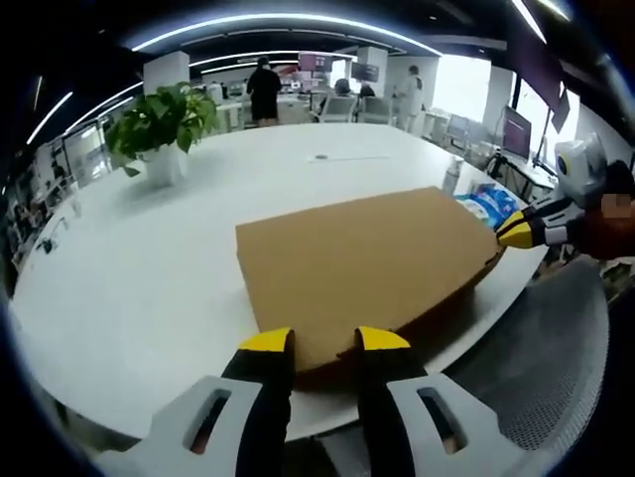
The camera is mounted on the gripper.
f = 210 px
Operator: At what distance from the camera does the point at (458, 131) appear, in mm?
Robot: 3433
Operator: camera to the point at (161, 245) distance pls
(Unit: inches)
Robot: 12
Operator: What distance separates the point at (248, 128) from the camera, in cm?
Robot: 265
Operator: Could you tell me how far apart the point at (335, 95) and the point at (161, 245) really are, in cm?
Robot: 264
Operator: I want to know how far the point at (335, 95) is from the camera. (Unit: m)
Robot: 2.20
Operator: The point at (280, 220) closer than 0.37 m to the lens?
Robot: Yes.
